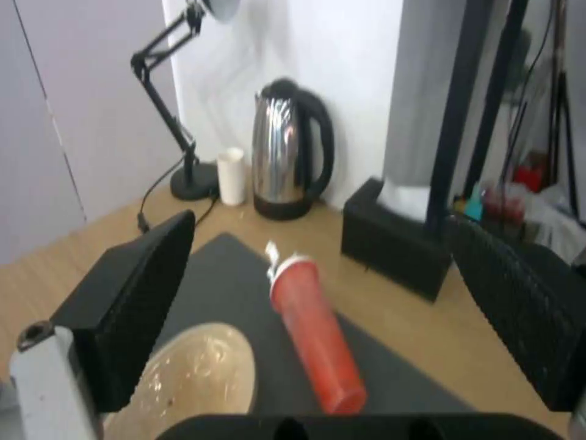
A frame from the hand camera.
Find the bowl and give the pixel.
(196,379)
I want to know how far the cup seen at (314,333) is from the camera. Answer in a sentence.
It's roughly 0.409m from the lens.
